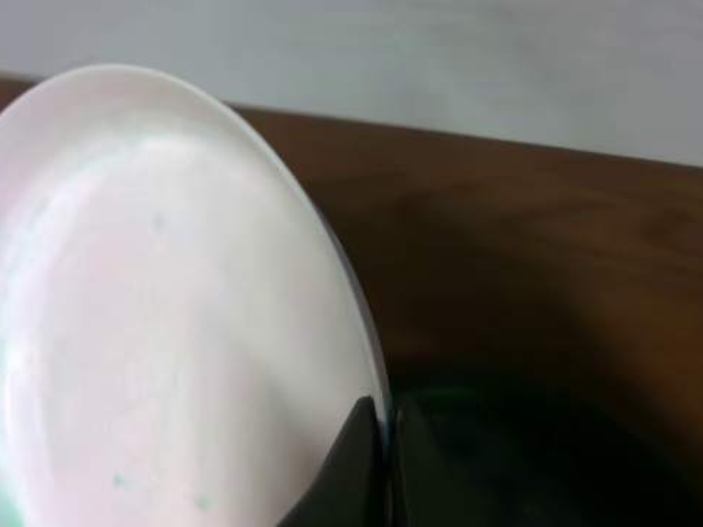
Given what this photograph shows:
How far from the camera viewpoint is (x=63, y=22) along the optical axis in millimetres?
496

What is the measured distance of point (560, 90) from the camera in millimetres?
426

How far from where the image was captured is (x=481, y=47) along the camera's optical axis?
40.9 centimetres

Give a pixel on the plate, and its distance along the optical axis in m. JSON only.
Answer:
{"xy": [135, 337], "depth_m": 0.154}

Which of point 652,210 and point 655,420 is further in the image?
point 652,210

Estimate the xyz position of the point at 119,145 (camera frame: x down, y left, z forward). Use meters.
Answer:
(-0.037, 0.072, 0.151)

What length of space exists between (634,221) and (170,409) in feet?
1.48

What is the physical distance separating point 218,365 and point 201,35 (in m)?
0.42

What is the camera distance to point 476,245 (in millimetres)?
437

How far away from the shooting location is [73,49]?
0.53m

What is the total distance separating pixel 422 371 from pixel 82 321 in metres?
0.27

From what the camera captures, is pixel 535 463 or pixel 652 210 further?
pixel 652 210

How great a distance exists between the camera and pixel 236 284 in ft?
0.48

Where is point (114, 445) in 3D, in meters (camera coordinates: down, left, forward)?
(0.058, 0.075, 0.156)

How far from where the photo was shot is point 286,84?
0.50m

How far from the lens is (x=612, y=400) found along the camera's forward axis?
36.1 cm

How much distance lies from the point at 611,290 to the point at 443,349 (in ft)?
0.54

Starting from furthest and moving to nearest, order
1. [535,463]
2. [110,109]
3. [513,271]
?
[513,271] → [535,463] → [110,109]
